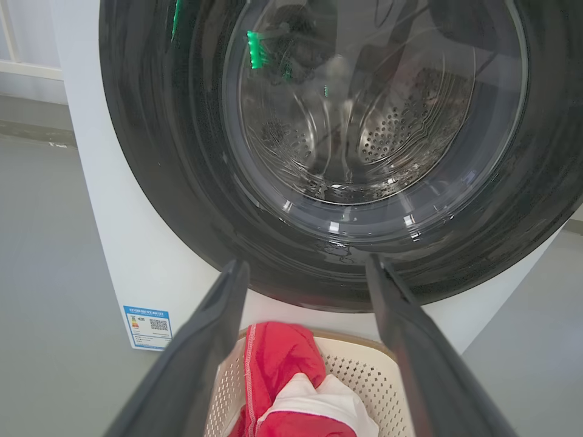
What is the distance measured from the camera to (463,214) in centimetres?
31.4

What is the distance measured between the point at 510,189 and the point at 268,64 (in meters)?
0.271

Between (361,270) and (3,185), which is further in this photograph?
(3,185)

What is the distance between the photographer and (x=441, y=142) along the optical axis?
0.306 metres

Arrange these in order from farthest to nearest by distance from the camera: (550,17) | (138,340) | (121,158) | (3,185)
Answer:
(3,185) → (138,340) → (121,158) → (550,17)

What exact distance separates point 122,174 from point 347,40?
0.817ft

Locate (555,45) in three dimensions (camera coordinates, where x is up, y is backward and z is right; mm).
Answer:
(142, -212, 216)

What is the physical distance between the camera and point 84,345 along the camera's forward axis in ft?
1.632

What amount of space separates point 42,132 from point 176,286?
787 millimetres

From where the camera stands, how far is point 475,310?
1.394 feet

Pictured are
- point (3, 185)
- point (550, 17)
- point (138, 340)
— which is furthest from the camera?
point (3, 185)

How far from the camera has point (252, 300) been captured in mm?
412

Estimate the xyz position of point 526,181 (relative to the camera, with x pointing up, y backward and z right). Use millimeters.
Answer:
(38, -275, 237)

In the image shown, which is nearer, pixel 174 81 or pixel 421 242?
pixel 174 81

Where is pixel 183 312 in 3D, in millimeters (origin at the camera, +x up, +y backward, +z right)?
(-131, -426, -150)

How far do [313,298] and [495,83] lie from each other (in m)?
0.298

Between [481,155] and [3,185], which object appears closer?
[481,155]

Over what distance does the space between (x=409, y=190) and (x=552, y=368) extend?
1.971 ft

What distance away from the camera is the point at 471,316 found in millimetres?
433

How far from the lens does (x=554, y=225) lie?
0.288 metres

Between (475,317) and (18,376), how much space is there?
27.02 inches

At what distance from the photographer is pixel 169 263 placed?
0.373 meters

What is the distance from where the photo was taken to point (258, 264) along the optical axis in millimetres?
339
